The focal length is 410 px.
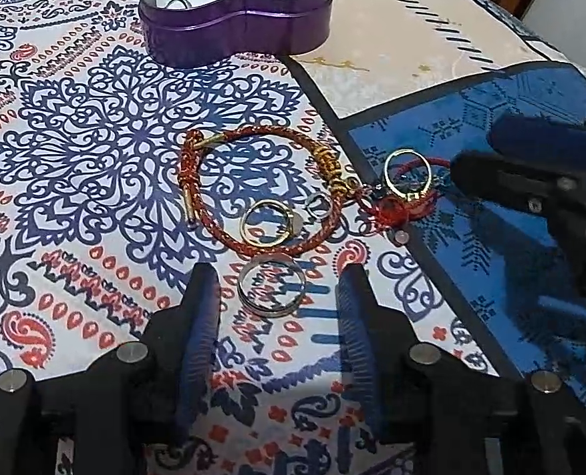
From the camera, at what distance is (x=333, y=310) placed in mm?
131

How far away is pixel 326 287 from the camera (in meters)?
0.14

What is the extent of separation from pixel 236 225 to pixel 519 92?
0.16 metres

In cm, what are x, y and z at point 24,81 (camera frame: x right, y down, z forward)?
(-13.0, -7.1, 15.7)

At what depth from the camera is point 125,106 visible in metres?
0.16

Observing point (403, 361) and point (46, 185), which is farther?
point (46, 185)

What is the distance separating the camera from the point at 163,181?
147 millimetres

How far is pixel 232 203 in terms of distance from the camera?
14.8 cm

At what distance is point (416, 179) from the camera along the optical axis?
0.518ft

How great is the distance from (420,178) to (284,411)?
0.10m

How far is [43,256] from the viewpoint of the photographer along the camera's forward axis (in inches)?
4.16

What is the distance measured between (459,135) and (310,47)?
0.288 feet

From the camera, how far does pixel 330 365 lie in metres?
0.12

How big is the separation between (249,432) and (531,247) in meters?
0.12

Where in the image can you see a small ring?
[182,0]

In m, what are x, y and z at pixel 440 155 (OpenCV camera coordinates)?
(0.063, -0.033, 0.165)

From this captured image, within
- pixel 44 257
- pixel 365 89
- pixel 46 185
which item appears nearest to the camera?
pixel 44 257

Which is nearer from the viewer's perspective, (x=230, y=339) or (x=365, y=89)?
(x=230, y=339)
